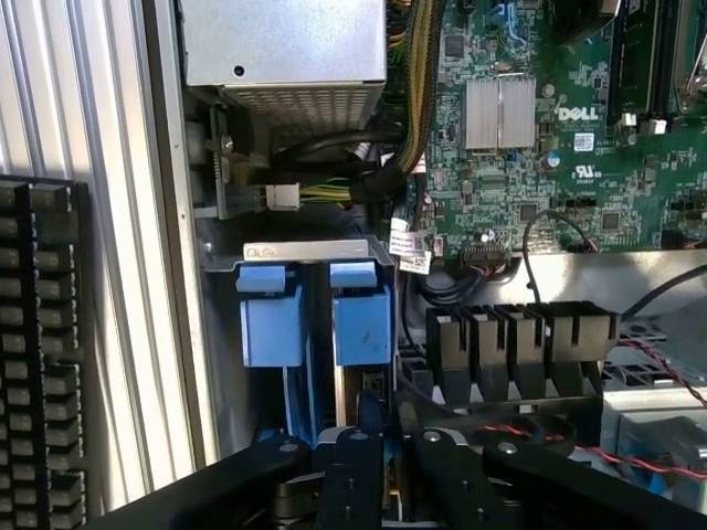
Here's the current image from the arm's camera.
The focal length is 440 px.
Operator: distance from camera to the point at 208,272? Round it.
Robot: 15 centimetres
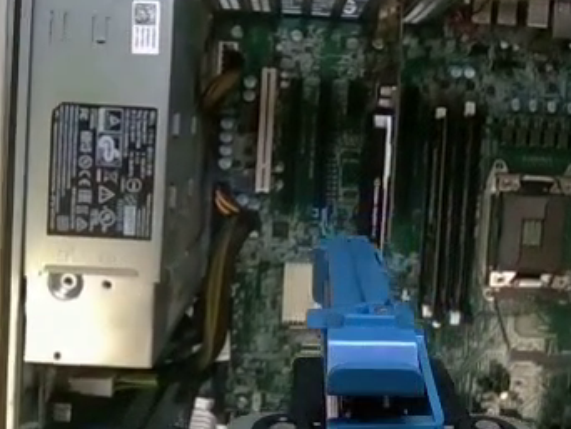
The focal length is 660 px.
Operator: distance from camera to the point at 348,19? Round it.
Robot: 46 centimetres
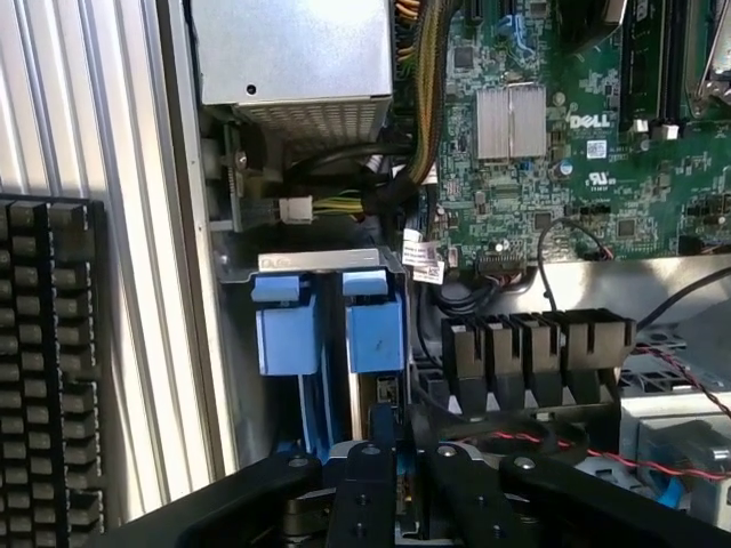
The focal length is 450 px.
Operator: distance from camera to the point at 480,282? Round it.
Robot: 31 centimetres
